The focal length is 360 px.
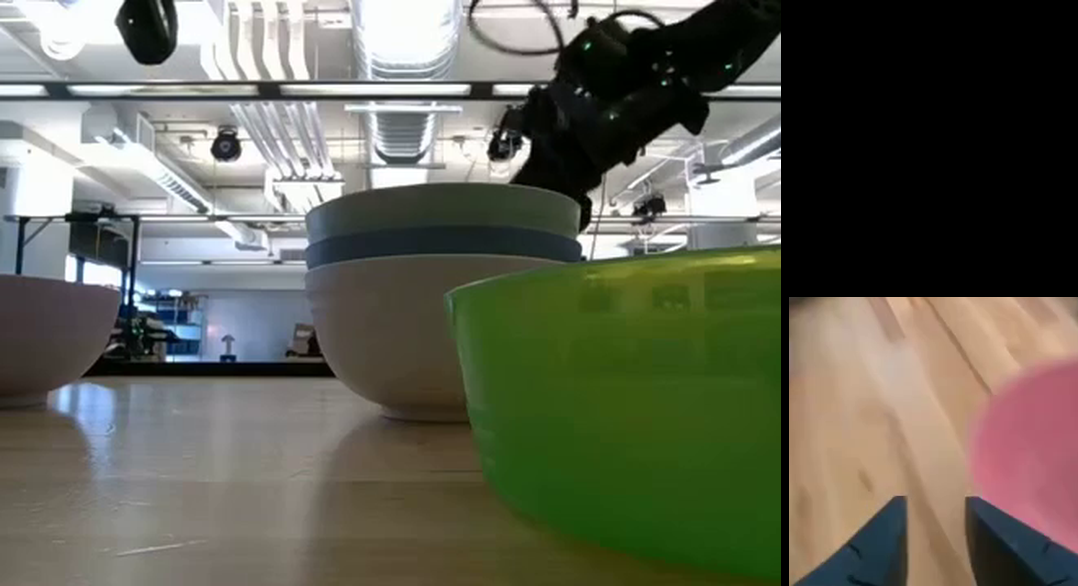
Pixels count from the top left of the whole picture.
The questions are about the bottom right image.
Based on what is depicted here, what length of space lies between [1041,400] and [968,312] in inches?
8.13

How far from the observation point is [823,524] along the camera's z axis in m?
0.316

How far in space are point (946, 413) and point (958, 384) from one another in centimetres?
3.8

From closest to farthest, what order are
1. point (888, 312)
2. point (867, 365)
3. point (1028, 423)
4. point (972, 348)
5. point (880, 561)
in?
point (880, 561)
point (1028, 423)
point (972, 348)
point (867, 365)
point (888, 312)

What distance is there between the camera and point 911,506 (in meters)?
0.305

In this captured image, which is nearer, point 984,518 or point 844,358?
point 984,518

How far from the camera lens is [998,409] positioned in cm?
25.7

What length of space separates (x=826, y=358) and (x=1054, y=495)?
0.324 m

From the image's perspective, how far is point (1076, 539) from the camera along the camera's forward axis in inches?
9.93

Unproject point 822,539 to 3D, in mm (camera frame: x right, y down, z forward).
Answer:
(-98, 86, 308)

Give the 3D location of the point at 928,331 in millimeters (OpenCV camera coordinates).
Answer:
(-7, -130, 430)

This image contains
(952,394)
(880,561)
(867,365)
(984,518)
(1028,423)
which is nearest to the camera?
(880,561)

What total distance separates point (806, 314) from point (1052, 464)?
428 mm

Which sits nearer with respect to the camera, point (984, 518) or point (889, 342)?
point (984, 518)

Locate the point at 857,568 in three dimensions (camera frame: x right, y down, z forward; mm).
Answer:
(-13, 23, 62)

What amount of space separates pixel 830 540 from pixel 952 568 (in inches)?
4.36

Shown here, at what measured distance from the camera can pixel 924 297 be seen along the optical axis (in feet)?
1.549

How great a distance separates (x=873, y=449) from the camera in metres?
0.351

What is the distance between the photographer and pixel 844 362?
1.439ft

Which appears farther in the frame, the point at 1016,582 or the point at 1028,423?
the point at 1028,423

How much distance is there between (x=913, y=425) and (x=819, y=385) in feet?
0.483

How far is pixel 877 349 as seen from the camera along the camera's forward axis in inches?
17.24

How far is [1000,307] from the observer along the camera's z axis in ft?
1.385
